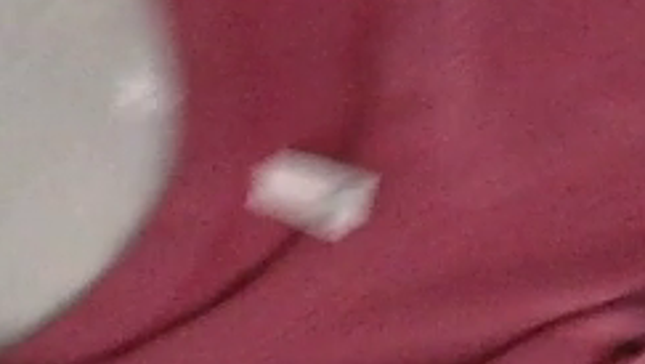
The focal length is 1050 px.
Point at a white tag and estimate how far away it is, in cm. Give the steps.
Pixel: (311, 195)
Edges: (252, 174), (370, 214)
Apparent span = √((370 − 252)² + (214 − 174)²) = 125 px
True span ≈ 2.5 cm
Depth = focal length × true span / apparent span = 1050 × 2.5 / 125 = 21.0 cm
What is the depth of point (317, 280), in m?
0.213
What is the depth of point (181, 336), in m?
0.216
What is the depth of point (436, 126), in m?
0.198
